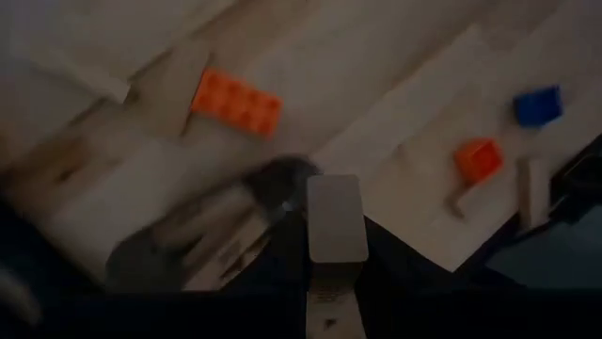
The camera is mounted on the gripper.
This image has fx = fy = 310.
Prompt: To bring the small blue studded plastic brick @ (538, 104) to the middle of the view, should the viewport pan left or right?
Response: Right

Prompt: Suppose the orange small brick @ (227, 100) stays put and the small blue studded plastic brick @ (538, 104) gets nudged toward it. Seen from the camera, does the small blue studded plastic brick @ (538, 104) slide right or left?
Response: Left

